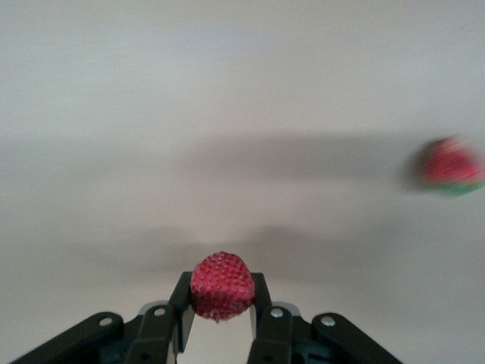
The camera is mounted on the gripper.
the red strawberry at (221,282) - width	0.029 m
